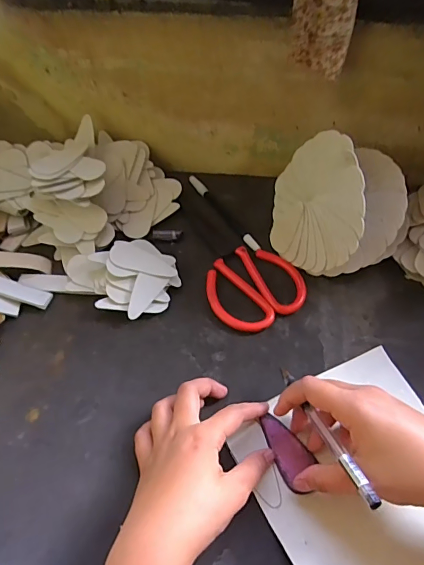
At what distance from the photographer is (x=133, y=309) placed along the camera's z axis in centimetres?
40.5

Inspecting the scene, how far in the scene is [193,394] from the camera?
33.3cm

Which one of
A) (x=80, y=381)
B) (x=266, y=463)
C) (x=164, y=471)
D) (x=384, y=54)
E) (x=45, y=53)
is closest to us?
(x=164, y=471)

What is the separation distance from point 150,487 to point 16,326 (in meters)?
0.223

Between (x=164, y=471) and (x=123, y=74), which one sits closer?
(x=164, y=471)

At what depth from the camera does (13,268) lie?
443 mm

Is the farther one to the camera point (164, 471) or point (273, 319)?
point (273, 319)

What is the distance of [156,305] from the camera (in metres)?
0.416

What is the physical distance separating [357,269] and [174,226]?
0.690 ft

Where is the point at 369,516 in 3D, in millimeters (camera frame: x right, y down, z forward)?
(117, 175, 306)

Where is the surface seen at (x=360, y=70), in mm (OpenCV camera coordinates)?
(153, -219, 424)

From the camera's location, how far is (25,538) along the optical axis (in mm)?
297

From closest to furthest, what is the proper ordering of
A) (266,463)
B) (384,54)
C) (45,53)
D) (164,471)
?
(164,471) < (266,463) < (384,54) < (45,53)

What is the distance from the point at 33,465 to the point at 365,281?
1.181 feet

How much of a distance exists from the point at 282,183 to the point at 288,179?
1.0 centimetres

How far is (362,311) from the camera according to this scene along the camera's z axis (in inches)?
16.53

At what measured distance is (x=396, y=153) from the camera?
0.493 metres

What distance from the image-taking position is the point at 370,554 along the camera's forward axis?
0.291 meters

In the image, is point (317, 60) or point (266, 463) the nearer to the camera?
point (266, 463)

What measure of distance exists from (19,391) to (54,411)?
0.041 meters

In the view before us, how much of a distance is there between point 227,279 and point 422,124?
11.10 inches

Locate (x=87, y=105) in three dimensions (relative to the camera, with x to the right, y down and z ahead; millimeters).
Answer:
(-149, -212, 493)

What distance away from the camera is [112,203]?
0.484 m
